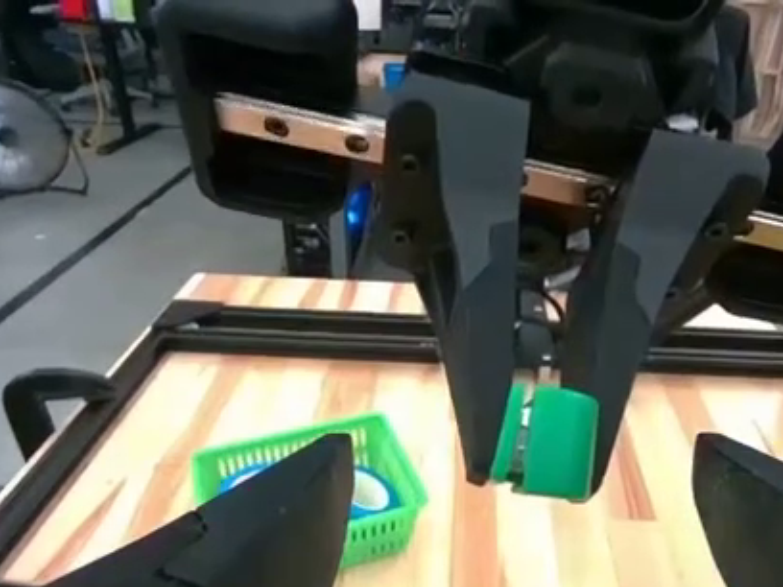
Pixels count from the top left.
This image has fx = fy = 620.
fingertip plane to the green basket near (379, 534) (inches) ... 10.8
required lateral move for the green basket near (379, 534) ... left
